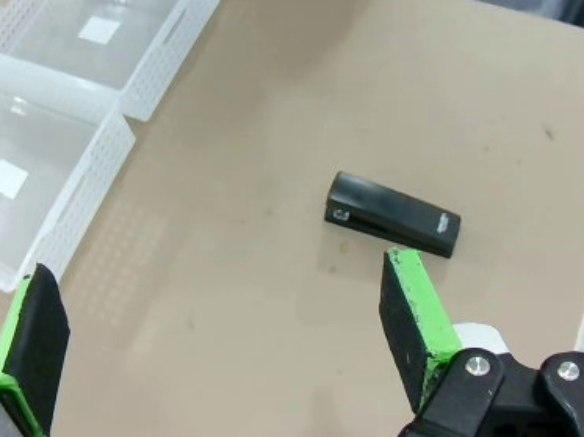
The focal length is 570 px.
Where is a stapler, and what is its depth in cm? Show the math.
Location: (393, 213)
Opposite edges: (327, 194), (456, 237)
Size in the image = √((456 − 327)² + (237 − 194)²) = 136 px
Actual size ≈ 11.3 cm
Distance from the camera = focal length × actual size ÷ size in the image = 570 × 11.3 ÷ 136 = 47.4 cm
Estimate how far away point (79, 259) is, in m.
0.538
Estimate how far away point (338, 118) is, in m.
0.558
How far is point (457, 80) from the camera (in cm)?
55.3
